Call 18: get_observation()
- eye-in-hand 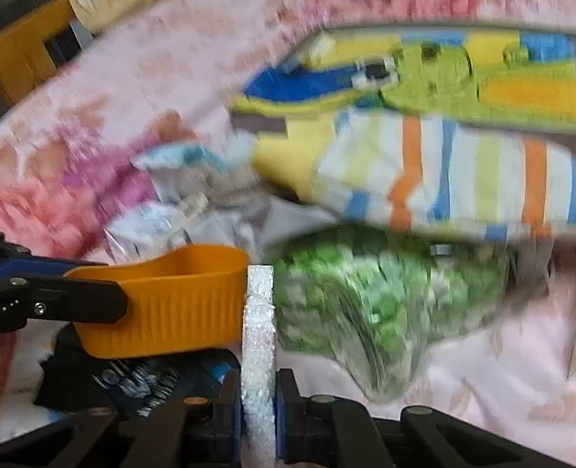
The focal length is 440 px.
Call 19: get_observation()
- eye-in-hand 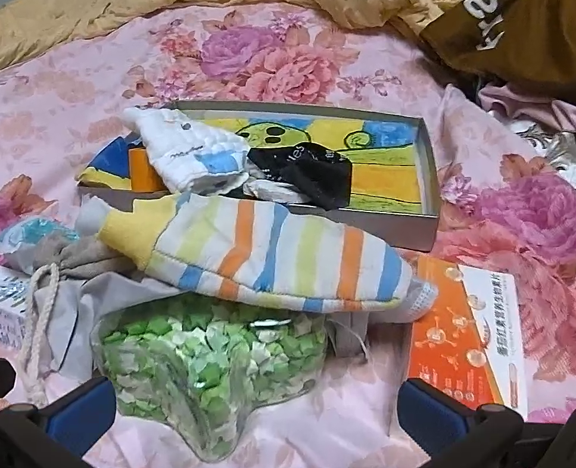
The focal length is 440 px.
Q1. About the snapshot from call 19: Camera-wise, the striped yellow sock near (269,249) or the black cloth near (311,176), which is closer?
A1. The striped yellow sock

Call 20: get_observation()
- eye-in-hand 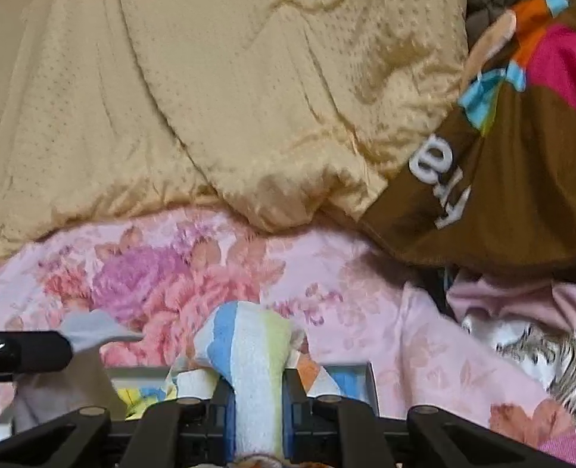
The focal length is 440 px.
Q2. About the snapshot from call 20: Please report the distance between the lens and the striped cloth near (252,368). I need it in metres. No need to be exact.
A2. 0.12 meters

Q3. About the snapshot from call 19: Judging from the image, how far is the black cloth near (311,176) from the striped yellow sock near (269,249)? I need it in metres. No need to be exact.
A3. 0.14 meters

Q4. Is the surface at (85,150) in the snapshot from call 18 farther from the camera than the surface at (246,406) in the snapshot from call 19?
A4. Yes

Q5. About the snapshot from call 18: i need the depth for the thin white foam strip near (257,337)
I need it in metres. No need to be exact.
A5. 0.13 meters

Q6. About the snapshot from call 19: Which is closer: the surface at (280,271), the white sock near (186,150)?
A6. The surface at (280,271)

